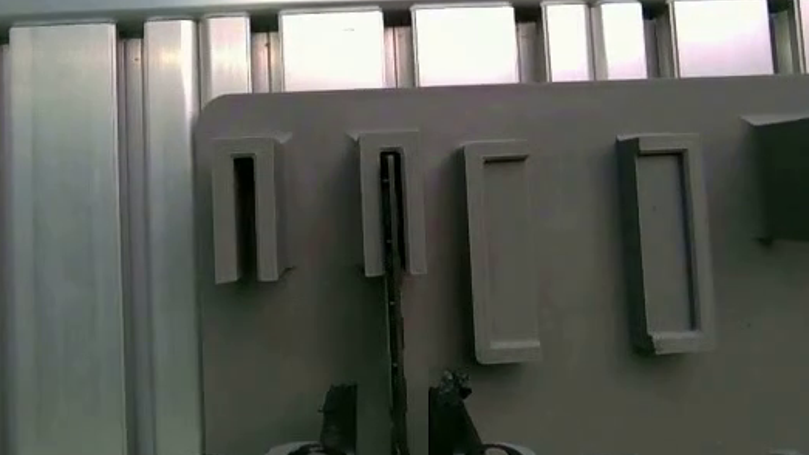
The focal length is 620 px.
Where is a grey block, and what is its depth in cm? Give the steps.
Pixel: (661, 171)
Endpoints: (659, 135), (674, 351)
Apparent size = √((674 - 659)² + (351 - 135)²) = 217 px
True size ≈ 5.8 cm
Distance from the camera = focal length · true size / apparent size = 620 · 5.8 / 217 = 16.6 cm
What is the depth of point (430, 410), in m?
0.144
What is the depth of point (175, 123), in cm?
17.9
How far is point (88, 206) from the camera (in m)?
0.176
